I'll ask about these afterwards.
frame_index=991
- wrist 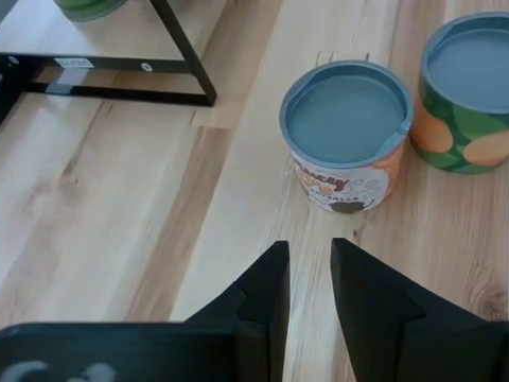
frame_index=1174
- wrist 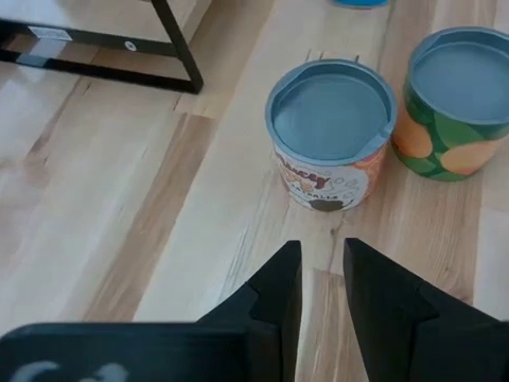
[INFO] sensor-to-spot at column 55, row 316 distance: 20.9 cm.
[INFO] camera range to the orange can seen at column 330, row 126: 17.2 cm.
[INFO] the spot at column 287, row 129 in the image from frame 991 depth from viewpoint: 17.0 cm.
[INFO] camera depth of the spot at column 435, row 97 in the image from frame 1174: 16.3 cm.
